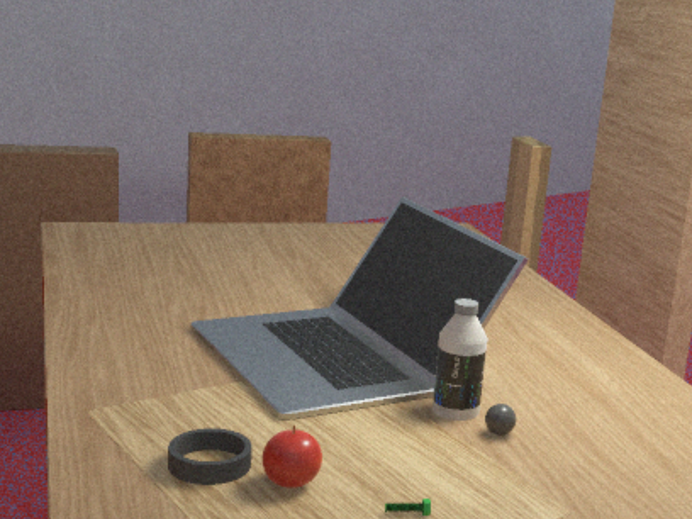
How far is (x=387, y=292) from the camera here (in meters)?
1.660

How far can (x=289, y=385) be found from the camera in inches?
56.88

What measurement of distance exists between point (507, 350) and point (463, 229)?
0.208m

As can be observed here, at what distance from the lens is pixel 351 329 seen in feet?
5.457

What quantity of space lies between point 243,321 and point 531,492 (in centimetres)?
60.8

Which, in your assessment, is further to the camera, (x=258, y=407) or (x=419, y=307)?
(x=419, y=307)

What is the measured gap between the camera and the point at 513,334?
1721mm

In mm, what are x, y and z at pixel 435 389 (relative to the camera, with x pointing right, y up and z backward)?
(116, -171, -1411)

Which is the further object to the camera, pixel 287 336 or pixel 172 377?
pixel 287 336

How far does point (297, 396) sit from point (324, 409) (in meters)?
0.047

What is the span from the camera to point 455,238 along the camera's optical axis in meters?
1.599

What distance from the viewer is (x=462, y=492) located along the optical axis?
1211 millimetres

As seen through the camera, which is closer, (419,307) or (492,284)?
(492,284)

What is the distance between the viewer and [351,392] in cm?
143.4

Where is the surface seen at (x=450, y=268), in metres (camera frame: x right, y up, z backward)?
(0.152, -0.014, -1.573)

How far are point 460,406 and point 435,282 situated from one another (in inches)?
9.83

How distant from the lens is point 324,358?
5.056ft
